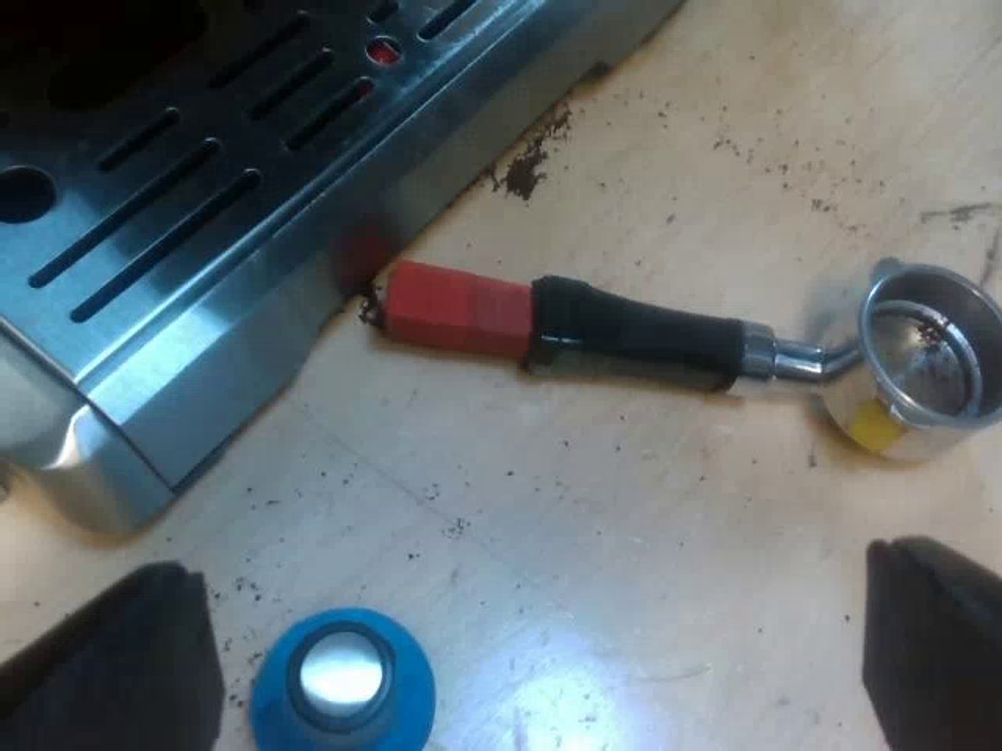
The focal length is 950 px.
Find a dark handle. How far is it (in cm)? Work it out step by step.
Position in the image: (642, 340)
Opposite edges: (534, 317), (742, 351)
Span in pixels = sqrt((742 - 534)**2 + (351 - 317)**2) = 211 px
Real span ~ 7.1 cm
Depth = focal length * real span / span in pixels = 950 * 7.1 / 211 = 32.0 cm
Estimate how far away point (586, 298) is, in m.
0.309
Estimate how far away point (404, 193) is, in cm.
29.6
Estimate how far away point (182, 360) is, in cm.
25.5
